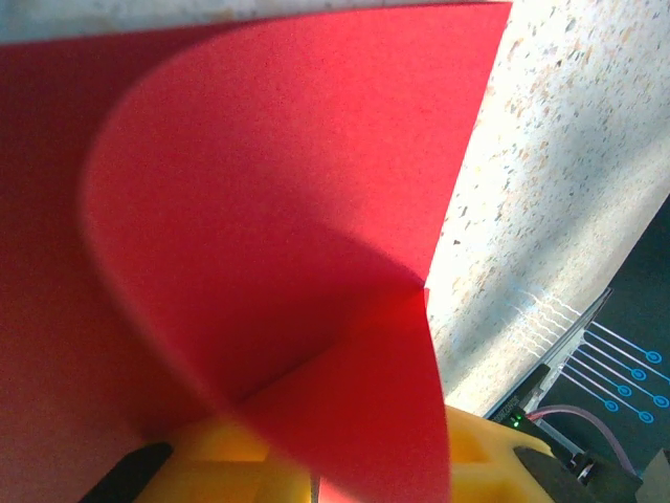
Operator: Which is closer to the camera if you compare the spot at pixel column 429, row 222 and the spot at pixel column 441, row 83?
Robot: the spot at pixel column 441, row 83
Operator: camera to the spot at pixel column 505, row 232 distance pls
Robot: about 0.131 m
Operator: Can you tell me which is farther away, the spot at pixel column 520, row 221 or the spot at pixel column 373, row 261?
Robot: the spot at pixel column 520, row 221
